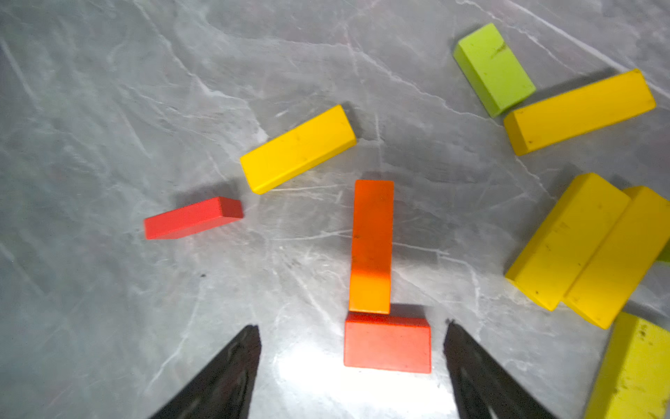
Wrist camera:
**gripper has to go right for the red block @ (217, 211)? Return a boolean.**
false

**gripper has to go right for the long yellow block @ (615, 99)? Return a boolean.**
true

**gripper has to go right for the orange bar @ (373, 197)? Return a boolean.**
true

